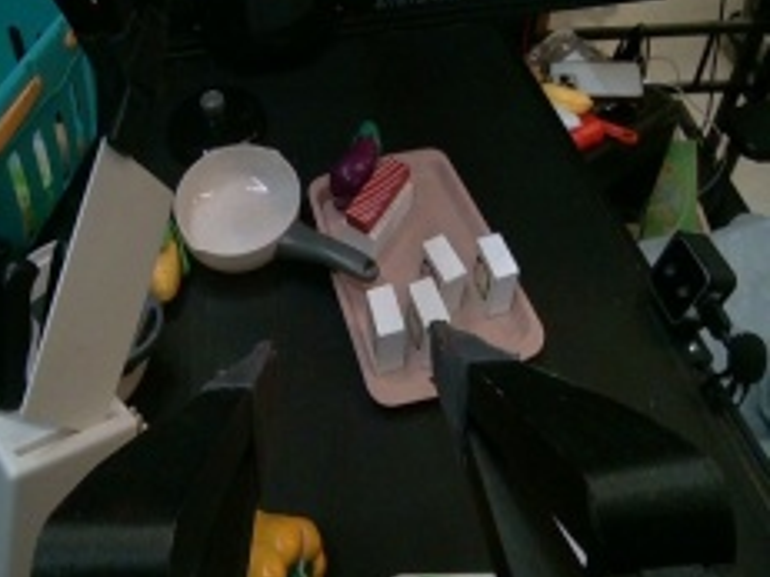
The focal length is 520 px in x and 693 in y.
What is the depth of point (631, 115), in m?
0.890
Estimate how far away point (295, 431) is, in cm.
39.1
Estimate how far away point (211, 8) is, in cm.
74.1
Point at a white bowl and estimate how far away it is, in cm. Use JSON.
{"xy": [245, 208], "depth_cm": 52.1}
